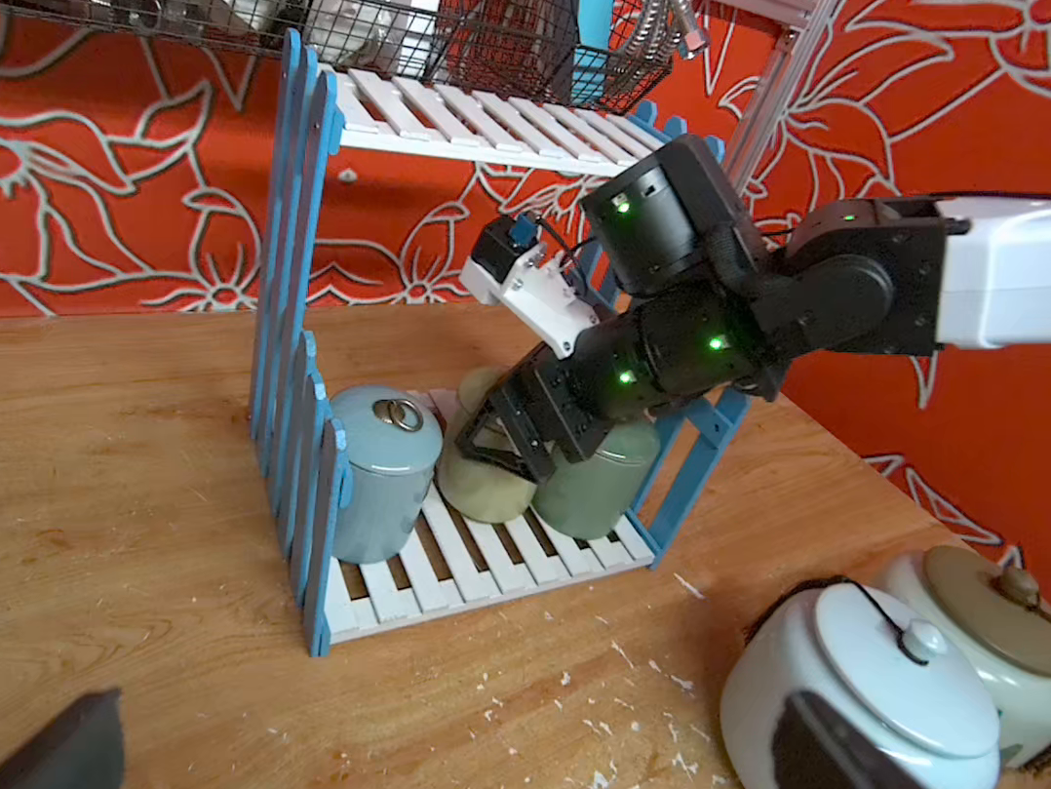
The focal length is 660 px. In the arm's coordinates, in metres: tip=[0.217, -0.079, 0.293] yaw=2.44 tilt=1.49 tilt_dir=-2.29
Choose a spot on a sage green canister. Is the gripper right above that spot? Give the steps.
Sage green canister: at (594, 493)
Going straight down, the gripper lands: below the image
Error right in the image ≈ 0.173 m
Error up in the image ≈ 0.314 m
Image right, in the arm's axes = (cos(yaw), sin(yaw)) = (cos(2.44), sin(2.44)) = (-0.764, 0.645)
Image up, in the arm's axes = (-sin(yaw), cos(yaw)) = (-0.645, -0.764)
Move = error right · image right + error up · image up = 0.173 · (-0.764, 0.645) + 0.314 · (-0.645, -0.764) = (-0.335, -0.128) m
New position = tip + move = (0.217, -0.079) + (-0.335, -0.128) = (-0.118, -0.207) m
Distance to move = √((-0.335)² + (-0.128)²) = 0.359 m
Lined up (within 0.02 m)? 0.359 ≥ 0.02, so no
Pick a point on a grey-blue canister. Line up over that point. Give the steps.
Grey-blue canister: at (384, 472)
Going straight down, the gripper lands: below the image
Error right in the image ≈ 0.010 m
Error up in the image ≈ 0.250 m
Image right, in the arm's axes = (cos(yaw), sin(yaw)) = (cos(2.44), sin(2.44)) = (-0.764, 0.645)
Image up, in the arm's axes = (-sin(yaw), cos(yaw)) = (-0.645, -0.764)
Move = error right · image right + error up · image up = 0.010 · (-0.764, 0.645) + 0.250 · (-0.645, -0.764) = (-0.169, -0.185) m
New position = tip + move = (0.217, -0.079) + (-0.169, -0.185) = (0.048, -0.264) m
Distance to move = √((-0.169)² + (-0.185)²) = 0.251 m
Lined up to begin with (within 0.02 m)? 0.251 ≥ 0.02, so no
